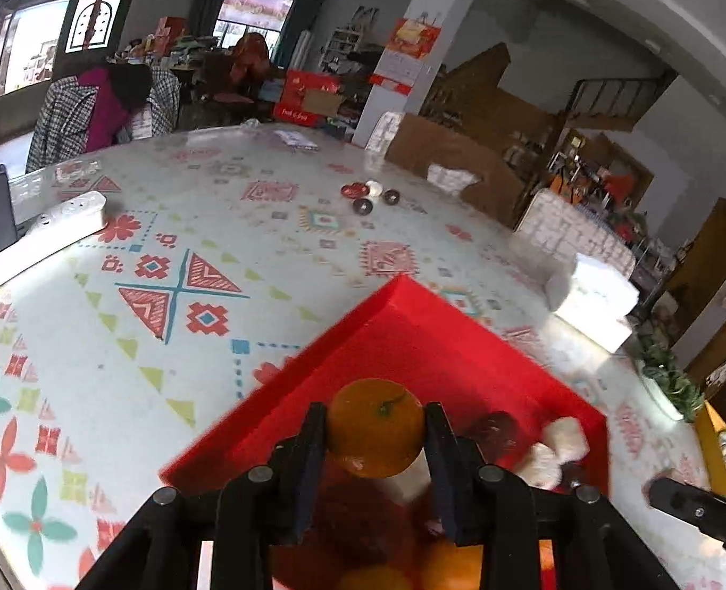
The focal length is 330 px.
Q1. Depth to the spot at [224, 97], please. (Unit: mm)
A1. 2593 mm

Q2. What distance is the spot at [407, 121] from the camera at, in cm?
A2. 86.5 cm

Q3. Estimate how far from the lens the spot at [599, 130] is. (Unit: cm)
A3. 321.5 cm

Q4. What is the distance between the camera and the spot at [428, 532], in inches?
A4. 5.1 in

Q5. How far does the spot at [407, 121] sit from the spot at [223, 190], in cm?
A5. 69.6 cm

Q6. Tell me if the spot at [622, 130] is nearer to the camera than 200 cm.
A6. no

